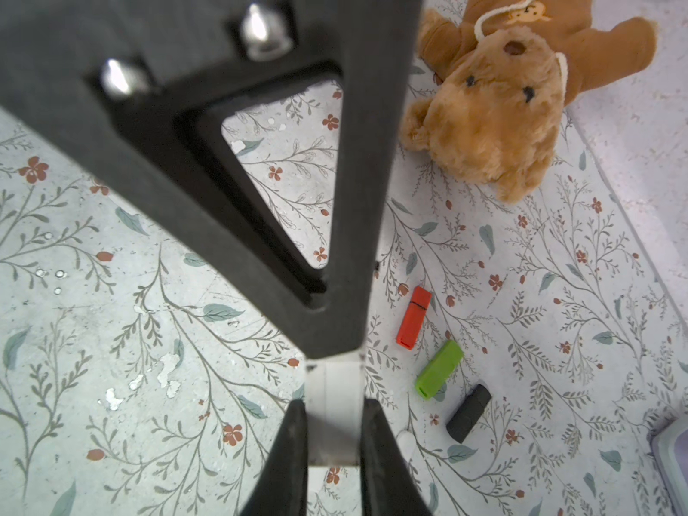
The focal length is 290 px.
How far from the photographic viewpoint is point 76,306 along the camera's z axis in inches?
8.24

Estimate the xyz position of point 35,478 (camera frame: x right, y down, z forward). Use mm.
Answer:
(-208, 139, 189)

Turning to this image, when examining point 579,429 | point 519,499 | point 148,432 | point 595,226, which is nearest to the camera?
point 148,432

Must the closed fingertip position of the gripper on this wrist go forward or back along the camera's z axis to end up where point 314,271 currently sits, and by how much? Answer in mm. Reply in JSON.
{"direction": "back", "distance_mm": 19}

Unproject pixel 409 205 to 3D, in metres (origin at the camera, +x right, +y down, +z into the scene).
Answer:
(0.068, -0.051, 0.304)

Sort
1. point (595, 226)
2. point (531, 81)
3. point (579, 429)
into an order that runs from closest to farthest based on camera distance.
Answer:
point (531, 81)
point (579, 429)
point (595, 226)

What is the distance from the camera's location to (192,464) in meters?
0.22

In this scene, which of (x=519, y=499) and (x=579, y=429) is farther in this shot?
(x=579, y=429)

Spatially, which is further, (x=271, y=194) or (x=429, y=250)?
(x=429, y=250)

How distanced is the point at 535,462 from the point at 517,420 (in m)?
0.04

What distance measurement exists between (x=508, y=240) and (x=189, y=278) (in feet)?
1.09

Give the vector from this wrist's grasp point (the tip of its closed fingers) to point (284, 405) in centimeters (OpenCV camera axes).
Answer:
(-4.7, 6.6, 14.5)

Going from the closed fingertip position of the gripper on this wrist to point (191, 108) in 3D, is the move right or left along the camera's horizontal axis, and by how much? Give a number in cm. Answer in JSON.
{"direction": "left", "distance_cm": 2.7}

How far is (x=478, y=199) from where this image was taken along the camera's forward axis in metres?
0.33

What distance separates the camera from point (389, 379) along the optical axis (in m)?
0.27

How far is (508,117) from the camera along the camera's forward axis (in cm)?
24.3

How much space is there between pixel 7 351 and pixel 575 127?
2.069ft

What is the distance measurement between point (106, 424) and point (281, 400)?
12.6 cm

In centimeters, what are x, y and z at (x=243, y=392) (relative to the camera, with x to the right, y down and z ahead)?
(-8.2, 10.2, 23.4)

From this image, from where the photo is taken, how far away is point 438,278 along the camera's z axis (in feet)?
0.99

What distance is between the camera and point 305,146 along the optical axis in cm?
28.1

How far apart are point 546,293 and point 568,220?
0.10m

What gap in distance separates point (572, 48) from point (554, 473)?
386mm

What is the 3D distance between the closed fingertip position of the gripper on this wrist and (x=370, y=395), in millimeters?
182

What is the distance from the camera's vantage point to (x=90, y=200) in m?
0.22

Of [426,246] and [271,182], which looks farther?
[426,246]

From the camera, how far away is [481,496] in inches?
10.94
